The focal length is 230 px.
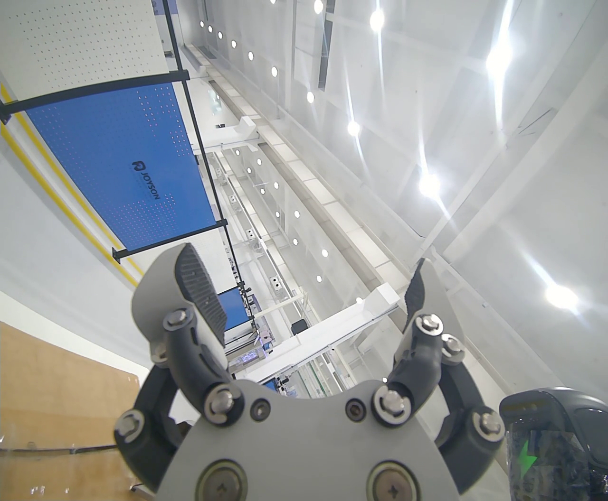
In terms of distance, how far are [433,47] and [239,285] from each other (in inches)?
217.16

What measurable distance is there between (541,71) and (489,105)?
0.889 meters

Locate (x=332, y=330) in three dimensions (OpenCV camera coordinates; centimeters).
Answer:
(57.6, 216.3, 605.3)

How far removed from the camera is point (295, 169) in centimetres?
825.7

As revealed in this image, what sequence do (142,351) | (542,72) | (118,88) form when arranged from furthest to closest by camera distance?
1. (542,72)
2. (142,351)
3. (118,88)

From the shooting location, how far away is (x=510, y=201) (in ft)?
13.086

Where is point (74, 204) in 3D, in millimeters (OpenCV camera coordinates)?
(-1892, -367, 1702)

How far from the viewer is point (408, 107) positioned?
4.959 meters

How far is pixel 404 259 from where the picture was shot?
22.739 feet

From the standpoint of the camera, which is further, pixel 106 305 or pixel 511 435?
pixel 106 305

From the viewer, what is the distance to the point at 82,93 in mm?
1332

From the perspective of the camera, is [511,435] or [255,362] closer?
[511,435]

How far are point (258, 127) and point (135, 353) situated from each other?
9.468 metres

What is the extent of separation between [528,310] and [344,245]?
4716 mm

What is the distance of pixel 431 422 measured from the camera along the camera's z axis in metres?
5.966

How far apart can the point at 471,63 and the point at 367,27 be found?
2.651 m

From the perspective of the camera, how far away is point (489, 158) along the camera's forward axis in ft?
13.184

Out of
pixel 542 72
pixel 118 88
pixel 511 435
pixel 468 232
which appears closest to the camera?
pixel 511 435

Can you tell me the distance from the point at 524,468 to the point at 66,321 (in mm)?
2130

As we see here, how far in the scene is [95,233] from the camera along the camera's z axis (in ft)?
6.228

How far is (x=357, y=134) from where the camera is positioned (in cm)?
651.1

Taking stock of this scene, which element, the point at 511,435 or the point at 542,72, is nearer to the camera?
the point at 511,435

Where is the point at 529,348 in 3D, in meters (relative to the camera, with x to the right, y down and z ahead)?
(4.653, 2.109, 4.510)
